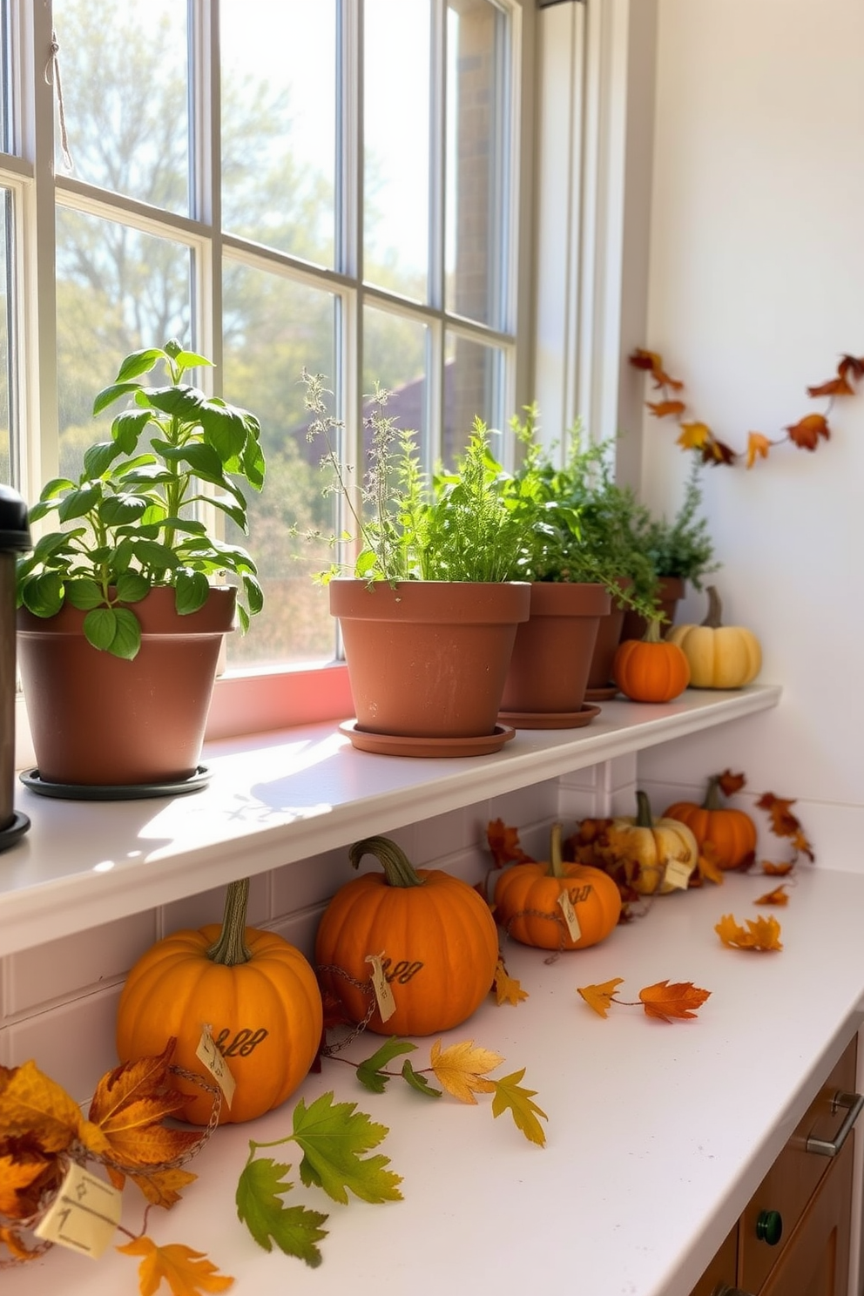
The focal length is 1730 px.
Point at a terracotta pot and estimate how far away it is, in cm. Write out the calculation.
Location: (122, 692)
Endpoints: (34, 736), (231, 627)
Span in pixels = sqrt((231 - 34)^2 + (736 - 627)^2) = 225 px
True span: about 16.1 cm
Depth = focal length * true span / span in pixels = 1730 * 16.1 / 225 = 123.8 cm
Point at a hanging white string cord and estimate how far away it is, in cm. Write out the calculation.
Location: (60, 97)
Endpoints: (52, 31), (68, 170)
Span in pixels = sqrt((68 - 52)^2 + (170 - 31)^2) = 140 px
True span: about 10.8 cm
Depth = focal length * true span / span in pixels = 1730 * 10.8 / 140 = 133.5 cm
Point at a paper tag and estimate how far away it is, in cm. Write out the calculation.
Location: (82, 1213)
Endpoints: (69, 1247), (96, 1178)
Span in pixels = sqrt((96 - 69)^2 + (1247 - 1178)^2) = 74 px
True span: about 4.5 cm
Depth = focal length * true span / span in pixels = 1730 * 4.5 / 74 = 105.2 cm
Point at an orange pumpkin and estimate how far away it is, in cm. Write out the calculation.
Location: (233, 1009)
Endpoints: (151, 948), (303, 1076)
Span in pixels = sqrt((303 - 151)^2 + (1076 - 948)^2) = 199 px
True span: about 14.6 cm
Depth = focal length * true span / span in pixels = 1730 * 14.6 / 199 = 126.9 cm
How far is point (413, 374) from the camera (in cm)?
186.7
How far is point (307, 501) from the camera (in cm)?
168.5
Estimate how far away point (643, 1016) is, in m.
1.51
